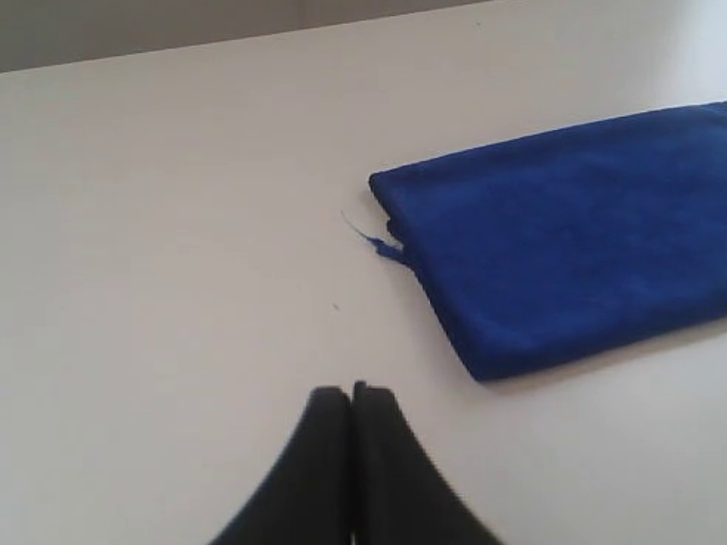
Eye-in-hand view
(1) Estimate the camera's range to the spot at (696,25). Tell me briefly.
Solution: Roughly 26.5 inches.
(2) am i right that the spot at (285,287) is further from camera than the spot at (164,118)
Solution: No.
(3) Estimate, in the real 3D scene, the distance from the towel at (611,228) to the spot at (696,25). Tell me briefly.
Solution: Approximately 12.3 inches.
